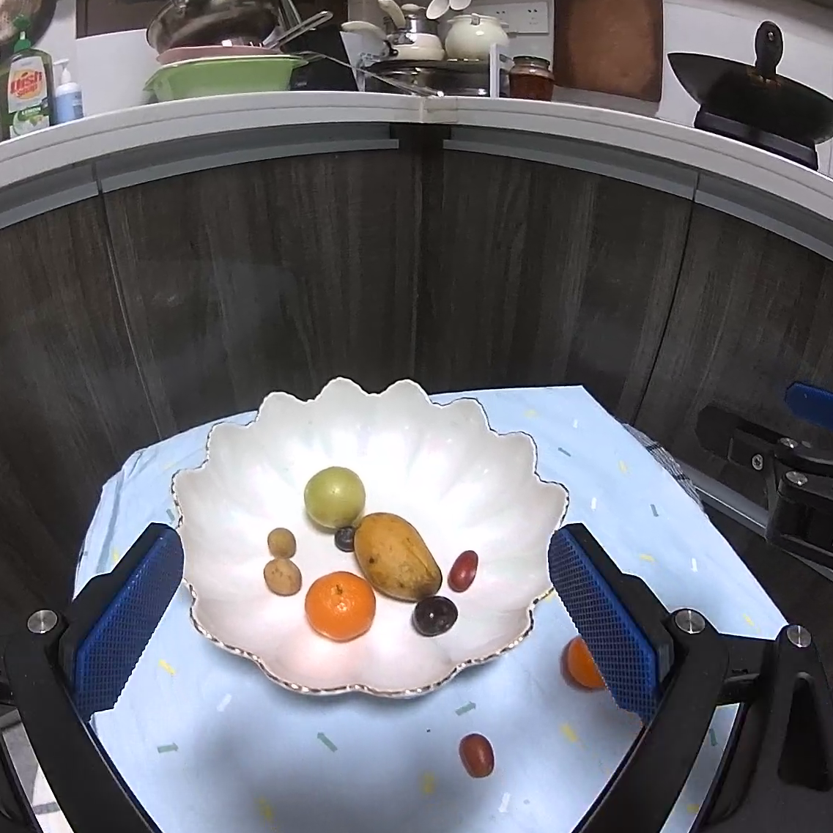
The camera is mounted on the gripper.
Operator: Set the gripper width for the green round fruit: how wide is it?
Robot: 4.6 centimetres.
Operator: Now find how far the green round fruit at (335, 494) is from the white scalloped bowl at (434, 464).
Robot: 10.7 centimetres.
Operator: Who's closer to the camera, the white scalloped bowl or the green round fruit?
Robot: The green round fruit.
